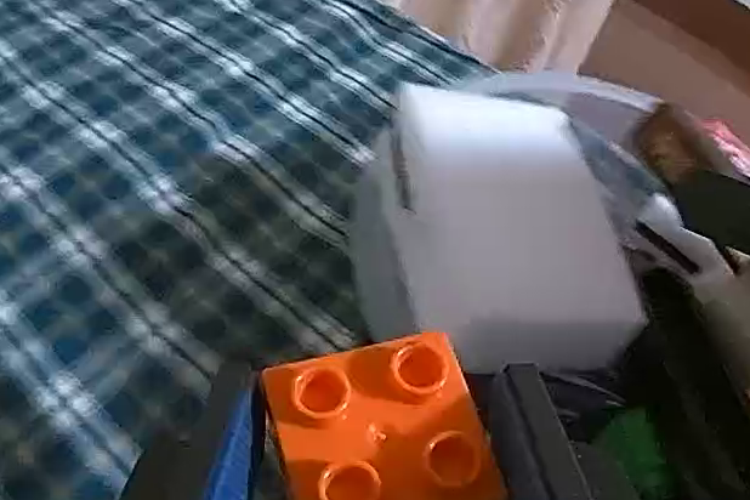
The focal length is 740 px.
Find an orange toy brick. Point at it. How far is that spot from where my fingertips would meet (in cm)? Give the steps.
Where the fingertips would meet: at (369, 381), depth ≈ 13.1 cm
Orange toy brick: at (380, 435), depth ≈ 10.7 cm
Ahead = object depth - fingertip depth = 10.7 - 13.1 = -2.4 cm
Right of the fingertips ≈ 0.2 cm
Down from the fingertips ≈ 0.2 cm
Distance = sqrt(ahead^2 + right^2 + down^2) = sqrt((-2.4)^2 + 0.2^2 + 0.2^2) = 2.4 cm
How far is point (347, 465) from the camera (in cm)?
10.2
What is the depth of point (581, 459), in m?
0.09
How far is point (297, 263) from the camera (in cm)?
24.9
